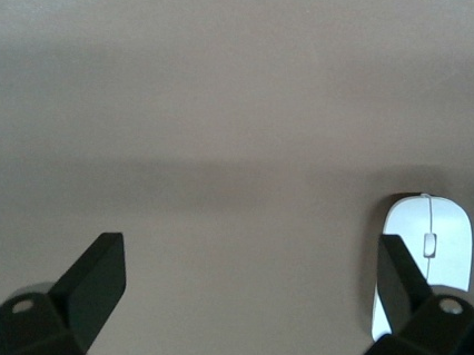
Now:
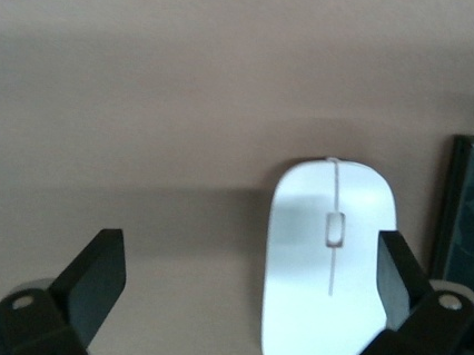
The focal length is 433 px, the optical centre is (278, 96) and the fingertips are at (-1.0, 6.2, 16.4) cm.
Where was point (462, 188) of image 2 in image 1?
out of view
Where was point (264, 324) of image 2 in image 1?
[374, 320]
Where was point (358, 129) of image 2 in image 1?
[443, 173]
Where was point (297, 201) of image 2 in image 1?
[404, 225]
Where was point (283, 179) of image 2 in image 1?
[392, 209]
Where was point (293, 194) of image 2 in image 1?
[400, 219]
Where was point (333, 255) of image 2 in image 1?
[428, 263]
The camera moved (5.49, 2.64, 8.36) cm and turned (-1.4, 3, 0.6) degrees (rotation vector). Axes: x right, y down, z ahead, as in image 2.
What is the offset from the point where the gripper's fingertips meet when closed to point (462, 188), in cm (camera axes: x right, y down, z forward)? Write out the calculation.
Same point in image 1: out of view, so can't triangulate
Depth by eye ≈ 19.3 cm
Right of the camera = (x - centre x) * depth / focal length = (462 - 278) * 19.3 / 433 = 8.2 cm
Down from the camera = (y - centre y) * depth / focal length = (188 - 96) * 19.3 / 433 = 4.1 cm
From the fingertips = (right, down, depth) - fingertips = (8.2, 4.1, 19.3) - (-1.0, 6.2, 16.4) = (9.2, -2.1, 2.9) cm
Between the fingers? no
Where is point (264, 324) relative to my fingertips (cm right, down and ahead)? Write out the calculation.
Same point in image 1: (374, 320)
Lens distortion: small
Without the rotation = (374, 320) rotated by (1.4, -3, -0.6) degrees = (352, 304)
Shift in x = 352 - 264 = 88 px
Pixels from centre = 352 - 278 = 74 px
Depth = (focal length * move right - pixels from centre * move ahead) / shift = (433 * 5.49 - 74 * 8.36) / 88 = (2377.17 - 618.64) / 88 = 1758.53 / 88 = 20.0 cm
Right of the camera ≈ -0.7 cm
Down from the camera ≈ 10.7 cm
From the fingertips = (right, down, depth) - fingertips = (-0.7, 10.7, 20.0) - (-1.0, 6.2, 16.4) = (0.3, 4.5, 3.6) cm
Between the fingers? no
